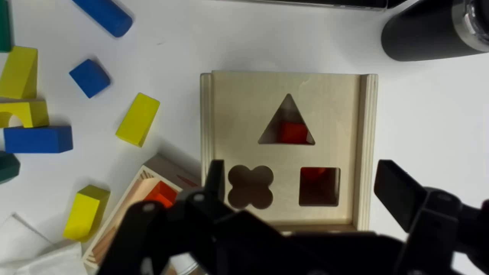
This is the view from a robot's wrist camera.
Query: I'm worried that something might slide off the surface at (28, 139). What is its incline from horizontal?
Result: about 1 degree
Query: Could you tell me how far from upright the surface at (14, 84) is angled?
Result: about 66 degrees
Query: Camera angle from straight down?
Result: about 9 degrees
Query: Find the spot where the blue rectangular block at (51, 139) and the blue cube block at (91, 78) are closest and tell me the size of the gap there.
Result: about 0.047 metres
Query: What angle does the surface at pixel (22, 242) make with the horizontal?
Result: about 0 degrees
